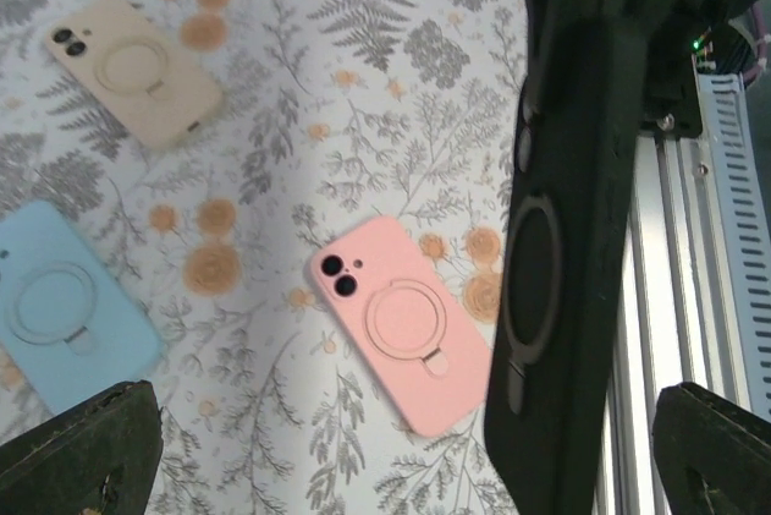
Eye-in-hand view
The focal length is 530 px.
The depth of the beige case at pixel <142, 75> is 43 centimetres.
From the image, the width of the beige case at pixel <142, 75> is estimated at 8 centimetres.
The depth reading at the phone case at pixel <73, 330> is 35 centimetres.
